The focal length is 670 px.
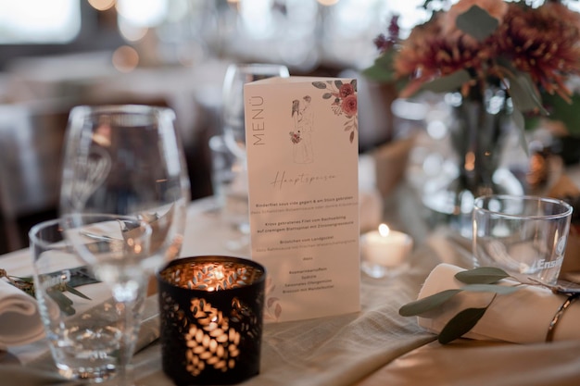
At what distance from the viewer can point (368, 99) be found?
3.47 meters

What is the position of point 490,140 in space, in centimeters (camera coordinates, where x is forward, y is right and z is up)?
(117, 35, 9)

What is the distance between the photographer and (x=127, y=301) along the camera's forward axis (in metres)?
0.61

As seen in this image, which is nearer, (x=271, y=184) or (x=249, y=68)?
(x=271, y=184)

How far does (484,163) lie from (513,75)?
22cm

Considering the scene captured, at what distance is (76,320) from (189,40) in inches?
254

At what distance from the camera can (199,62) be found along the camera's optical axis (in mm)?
6129

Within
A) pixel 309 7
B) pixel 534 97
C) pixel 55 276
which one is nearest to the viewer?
pixel 55 276

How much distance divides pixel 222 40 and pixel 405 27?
5661 mm

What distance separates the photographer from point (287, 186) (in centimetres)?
80

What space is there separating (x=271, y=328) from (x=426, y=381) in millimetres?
224

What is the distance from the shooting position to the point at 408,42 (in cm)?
111

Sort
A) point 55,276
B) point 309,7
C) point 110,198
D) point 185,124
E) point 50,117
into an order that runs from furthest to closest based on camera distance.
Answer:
point 309,7
point 185,124
point 50,117
point 110,198
point 55,276

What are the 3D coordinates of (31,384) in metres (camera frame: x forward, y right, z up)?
(0.63, -0.24, -0.18)

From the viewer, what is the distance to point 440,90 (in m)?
1.03

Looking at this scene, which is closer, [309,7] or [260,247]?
[260,247]

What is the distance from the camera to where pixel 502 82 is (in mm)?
1062

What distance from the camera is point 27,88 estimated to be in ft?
15.6

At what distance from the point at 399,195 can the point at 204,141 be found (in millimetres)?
1655

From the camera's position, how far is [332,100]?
0.81 m

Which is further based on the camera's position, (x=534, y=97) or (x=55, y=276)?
(x=534, y=97)

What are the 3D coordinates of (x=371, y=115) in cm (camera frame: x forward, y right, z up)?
(347, 43, 40)

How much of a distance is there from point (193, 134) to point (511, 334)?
2.93 m
